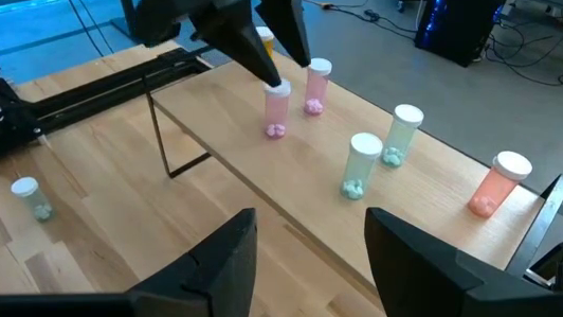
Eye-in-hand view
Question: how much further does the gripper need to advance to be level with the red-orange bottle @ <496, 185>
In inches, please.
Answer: 6.7 inches.

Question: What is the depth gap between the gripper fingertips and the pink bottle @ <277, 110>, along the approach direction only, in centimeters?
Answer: 25.6 centimeters.

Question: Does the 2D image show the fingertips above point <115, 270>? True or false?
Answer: True.

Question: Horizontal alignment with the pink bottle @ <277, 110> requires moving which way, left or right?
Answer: Left.

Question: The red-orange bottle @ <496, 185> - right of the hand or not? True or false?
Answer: True.

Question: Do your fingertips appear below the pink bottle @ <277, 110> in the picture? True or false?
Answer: True.

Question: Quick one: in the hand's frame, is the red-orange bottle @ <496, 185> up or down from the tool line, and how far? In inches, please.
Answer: Down 2.5 inches.

